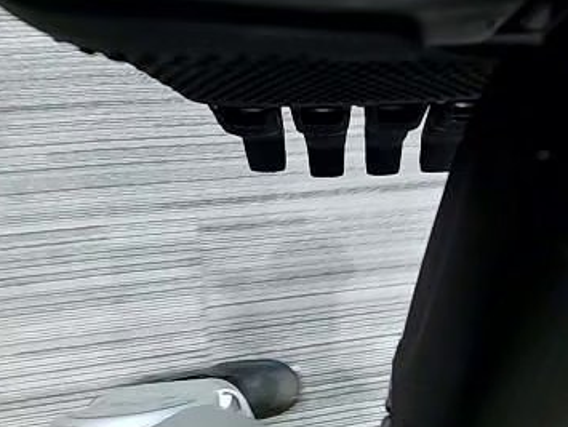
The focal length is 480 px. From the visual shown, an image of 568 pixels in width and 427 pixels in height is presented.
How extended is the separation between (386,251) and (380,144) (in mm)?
482

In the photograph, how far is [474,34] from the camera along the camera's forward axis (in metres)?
0.050

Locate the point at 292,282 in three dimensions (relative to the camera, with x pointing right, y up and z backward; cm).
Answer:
(1.3, -8.8, -60.8)

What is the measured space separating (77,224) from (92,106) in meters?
0.154

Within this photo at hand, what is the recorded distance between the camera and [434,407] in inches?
2.27

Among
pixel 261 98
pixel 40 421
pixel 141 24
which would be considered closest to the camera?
pixel 141 24

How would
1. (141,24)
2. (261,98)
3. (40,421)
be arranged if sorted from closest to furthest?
(141,24)
(261,98)
(40,421)

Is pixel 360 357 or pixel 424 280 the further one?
pixel 360 357

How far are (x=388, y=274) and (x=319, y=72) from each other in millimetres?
563

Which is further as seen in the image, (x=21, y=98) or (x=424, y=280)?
(x=21, y=98)

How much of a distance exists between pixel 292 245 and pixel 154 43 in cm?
55.8

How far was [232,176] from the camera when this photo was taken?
643 millimetres

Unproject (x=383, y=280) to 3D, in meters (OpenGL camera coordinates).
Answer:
(0.130, -0.088, -0.608)

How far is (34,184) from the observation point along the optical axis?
64.4cm

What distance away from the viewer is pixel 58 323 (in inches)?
23.87

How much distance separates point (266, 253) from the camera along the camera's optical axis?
61.7 centimetres

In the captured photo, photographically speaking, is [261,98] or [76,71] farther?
[76,71]

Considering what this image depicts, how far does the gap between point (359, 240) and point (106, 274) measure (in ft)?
1.025

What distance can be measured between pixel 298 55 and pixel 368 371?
0.570 m

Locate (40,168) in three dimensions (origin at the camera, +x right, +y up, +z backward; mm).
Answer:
(-293, 53, -647)

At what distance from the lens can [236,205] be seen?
633mm

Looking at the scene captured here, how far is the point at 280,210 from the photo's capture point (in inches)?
24.80

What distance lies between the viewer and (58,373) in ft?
1.948
